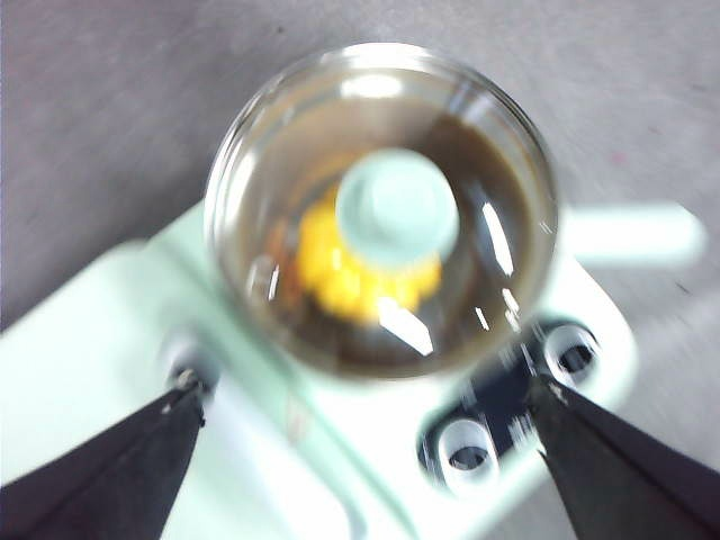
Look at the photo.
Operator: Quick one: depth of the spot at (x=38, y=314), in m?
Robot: 0.269m
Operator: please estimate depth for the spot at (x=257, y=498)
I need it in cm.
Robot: 26.3cm
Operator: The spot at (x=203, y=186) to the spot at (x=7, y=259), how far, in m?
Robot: 0.142m
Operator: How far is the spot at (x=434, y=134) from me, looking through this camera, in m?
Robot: 0.245m
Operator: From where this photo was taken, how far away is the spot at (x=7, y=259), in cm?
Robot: 35.6cm
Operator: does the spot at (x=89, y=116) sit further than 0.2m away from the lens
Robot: yes
